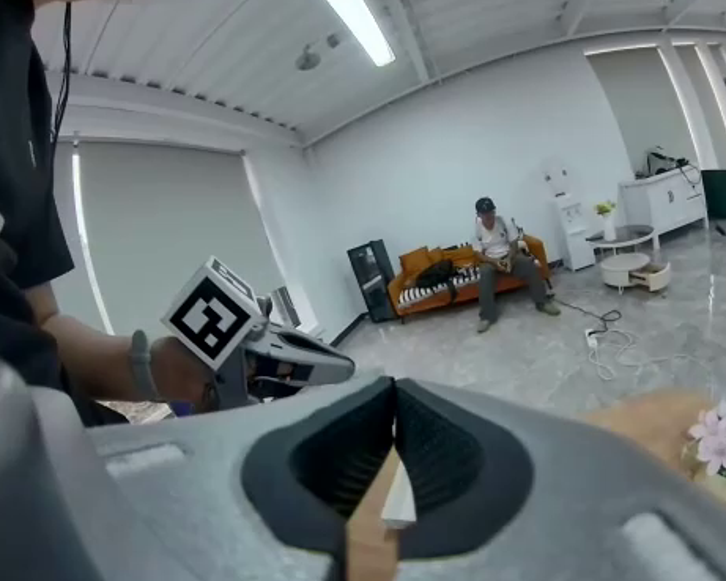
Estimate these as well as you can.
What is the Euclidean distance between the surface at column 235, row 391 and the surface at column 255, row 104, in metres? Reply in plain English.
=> The surface at column 235, row 391 and the surface at column 255, row 104 sit about 3.129 metres from each other.
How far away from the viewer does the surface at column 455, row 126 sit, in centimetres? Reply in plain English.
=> The range from the camera to the surface at column 455, row 126 is 239.9 centimetres.
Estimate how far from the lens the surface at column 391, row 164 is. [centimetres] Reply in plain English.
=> The distance from the camera to the surface at column 391, row 164 is 287.2 centimetres.
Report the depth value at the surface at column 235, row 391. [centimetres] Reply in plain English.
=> The z-distance from the camera to the surface at column 235, row 391 is 21.0 centimetres.
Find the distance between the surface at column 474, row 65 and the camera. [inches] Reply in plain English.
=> The surface at column 474, row 65 is at a depth of 74.5 inches.
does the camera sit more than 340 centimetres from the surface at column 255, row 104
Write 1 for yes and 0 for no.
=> 0
